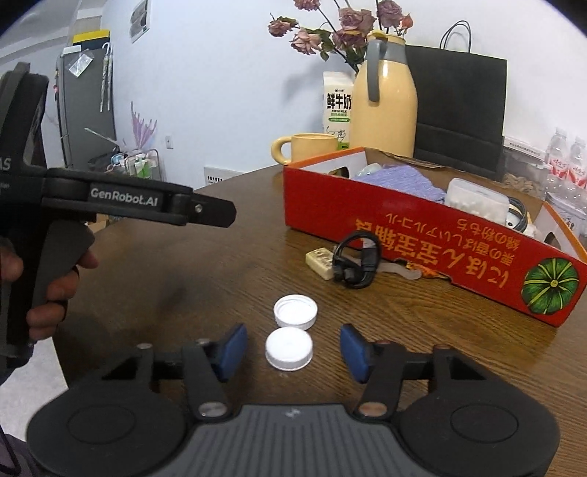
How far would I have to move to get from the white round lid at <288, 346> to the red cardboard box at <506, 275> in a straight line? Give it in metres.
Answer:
Roughly 0.193 m.
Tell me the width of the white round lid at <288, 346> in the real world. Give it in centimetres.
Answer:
Roughly 2.8 cm.
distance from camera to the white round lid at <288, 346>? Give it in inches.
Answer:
Roughly 6.1 in.
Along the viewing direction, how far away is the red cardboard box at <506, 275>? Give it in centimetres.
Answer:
Roughly 18.4 cm.
